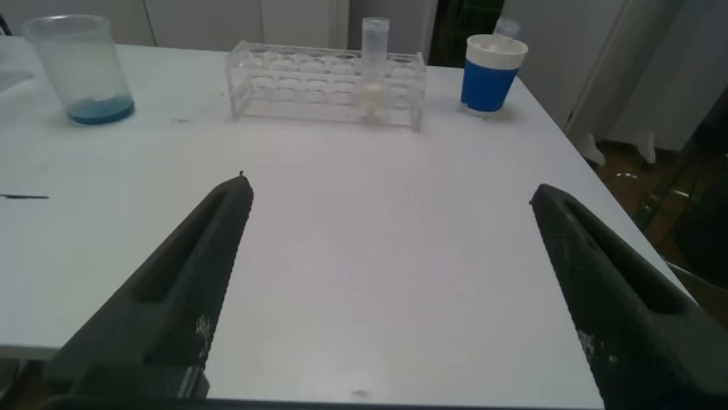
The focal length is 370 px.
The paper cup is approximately 6 cm in width.
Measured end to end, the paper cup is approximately 10 cm.
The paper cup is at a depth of 45 cm.
